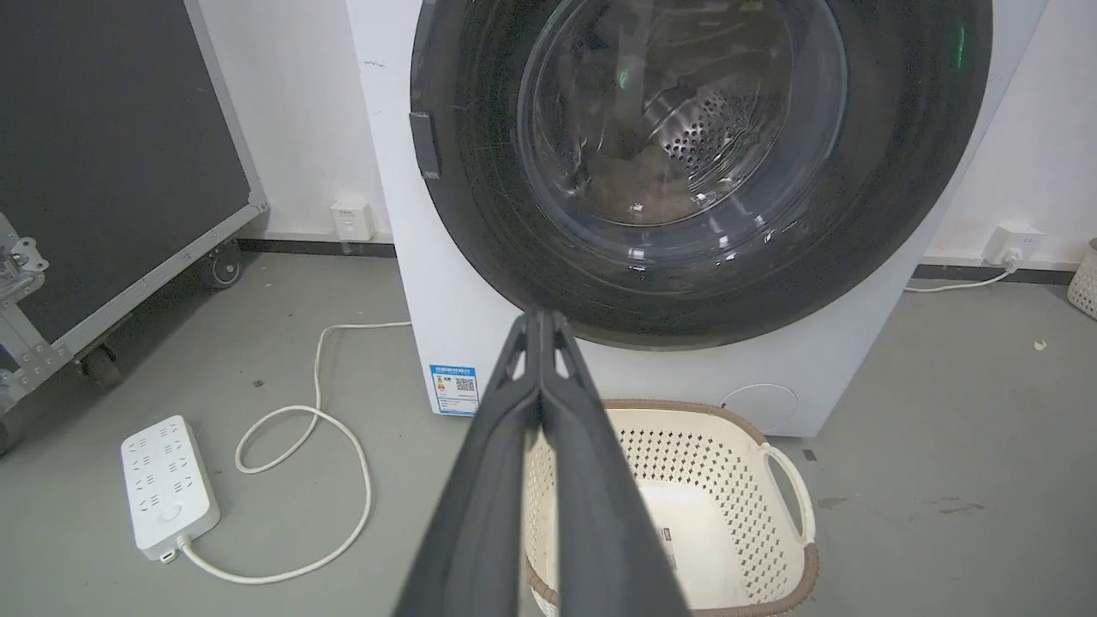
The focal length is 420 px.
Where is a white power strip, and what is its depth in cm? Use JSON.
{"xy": [173, 506], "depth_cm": 56.5}
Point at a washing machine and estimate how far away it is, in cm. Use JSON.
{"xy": [672, 164], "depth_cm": 45.8}
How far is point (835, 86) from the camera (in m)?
0.37
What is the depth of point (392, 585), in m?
0.51
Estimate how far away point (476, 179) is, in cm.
42.7
